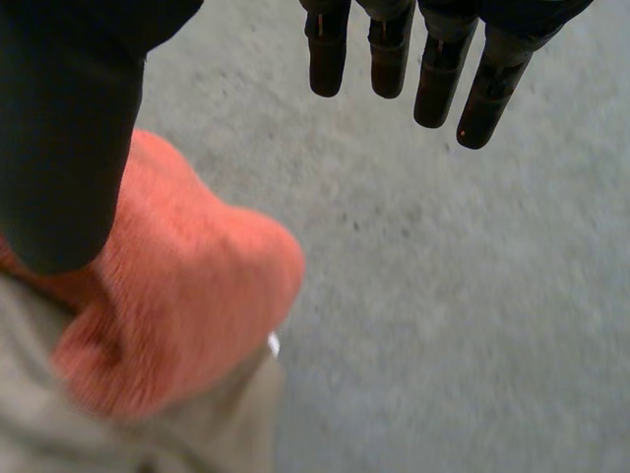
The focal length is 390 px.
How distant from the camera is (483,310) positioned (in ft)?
1.93

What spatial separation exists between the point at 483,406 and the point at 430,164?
15.08 inches

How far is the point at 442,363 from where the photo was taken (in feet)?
1.96

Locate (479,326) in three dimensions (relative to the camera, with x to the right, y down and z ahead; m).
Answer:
(0.257, 0.143, 0.591)

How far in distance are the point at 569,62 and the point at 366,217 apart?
37.1 centimetres

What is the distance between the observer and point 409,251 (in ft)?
1.95

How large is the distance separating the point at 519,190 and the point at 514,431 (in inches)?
14.59

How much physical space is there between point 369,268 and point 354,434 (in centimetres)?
26.7

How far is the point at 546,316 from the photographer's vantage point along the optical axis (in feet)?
1.91

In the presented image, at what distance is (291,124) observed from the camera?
0.59m

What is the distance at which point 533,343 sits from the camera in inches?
23.06

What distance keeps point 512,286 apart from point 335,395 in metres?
0.32

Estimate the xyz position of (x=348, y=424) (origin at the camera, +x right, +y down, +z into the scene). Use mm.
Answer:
(59, 304, 615)

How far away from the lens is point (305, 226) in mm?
603

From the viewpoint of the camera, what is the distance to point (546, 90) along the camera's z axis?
56.6cm

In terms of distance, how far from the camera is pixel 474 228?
58.3cm

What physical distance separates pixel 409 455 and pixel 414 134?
502 millimetres

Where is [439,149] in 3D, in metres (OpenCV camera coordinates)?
(0.192, -0.126, 0.581)
